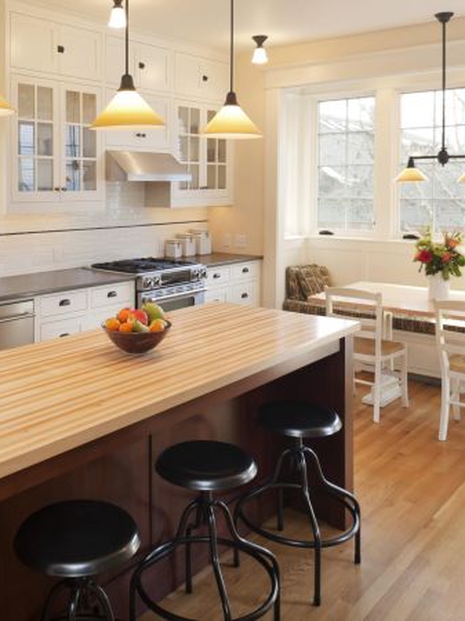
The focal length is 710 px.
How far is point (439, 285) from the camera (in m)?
5.148
